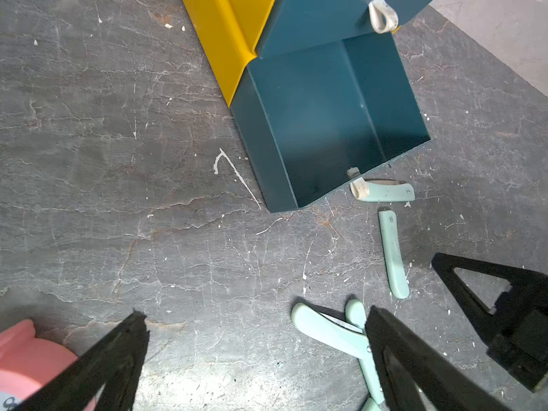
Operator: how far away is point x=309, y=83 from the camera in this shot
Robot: Roughly 270 mm.
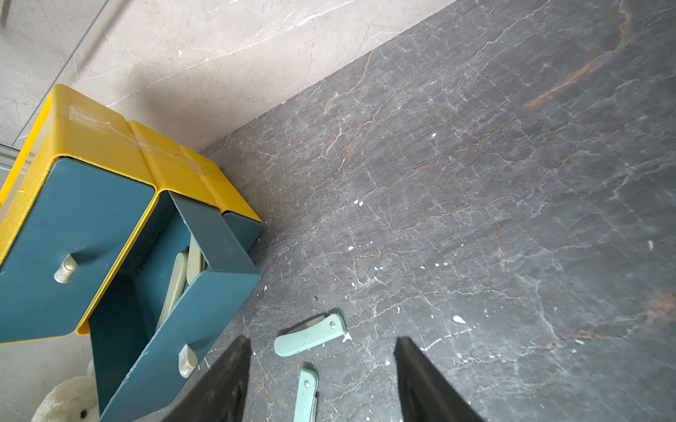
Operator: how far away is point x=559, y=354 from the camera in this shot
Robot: Roughly 174 mm.
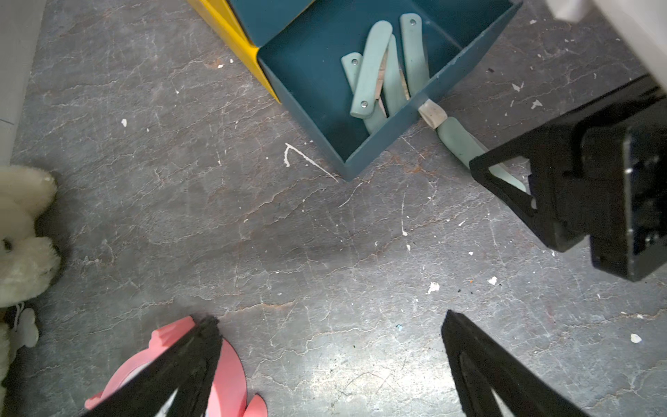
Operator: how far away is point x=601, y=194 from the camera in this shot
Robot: Roughly 99 mm.
